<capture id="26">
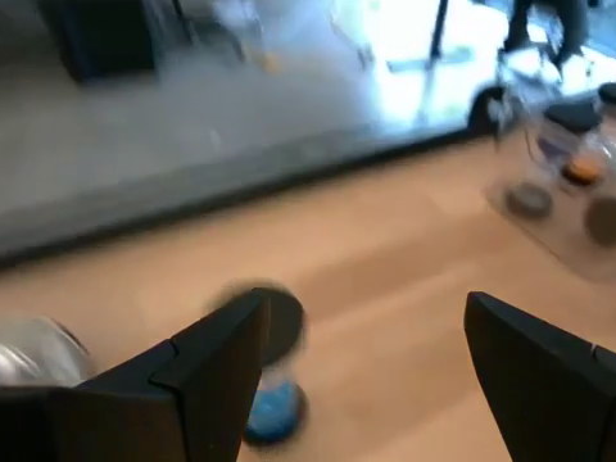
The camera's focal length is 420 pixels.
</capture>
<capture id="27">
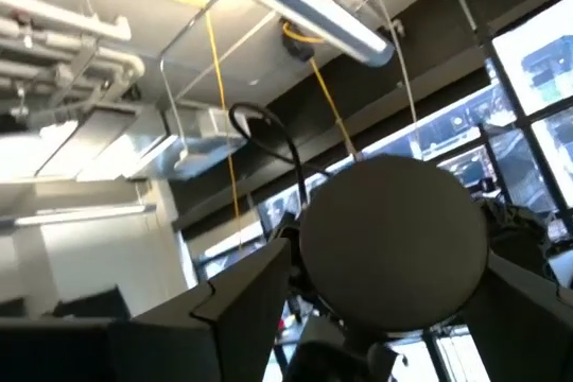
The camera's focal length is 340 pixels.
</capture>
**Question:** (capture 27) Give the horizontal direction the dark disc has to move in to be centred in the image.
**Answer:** left

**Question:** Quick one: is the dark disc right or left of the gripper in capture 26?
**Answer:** right

